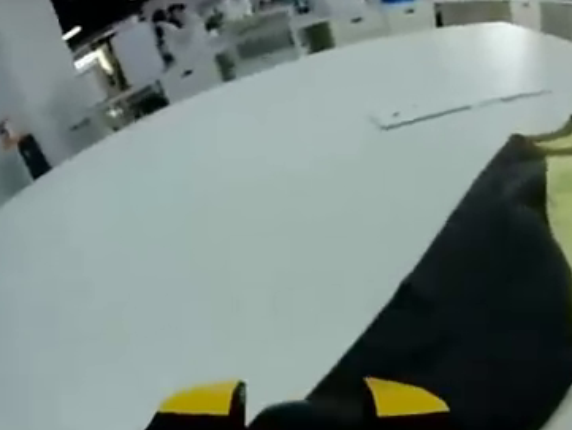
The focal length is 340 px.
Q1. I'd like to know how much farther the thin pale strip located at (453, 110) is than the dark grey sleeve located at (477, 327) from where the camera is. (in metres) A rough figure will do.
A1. 0.23 m

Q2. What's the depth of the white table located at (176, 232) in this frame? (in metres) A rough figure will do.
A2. 0.35 m

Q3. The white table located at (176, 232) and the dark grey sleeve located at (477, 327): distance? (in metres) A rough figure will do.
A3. 0.30 m

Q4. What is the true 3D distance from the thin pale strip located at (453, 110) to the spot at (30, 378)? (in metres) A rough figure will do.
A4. 0.59 m

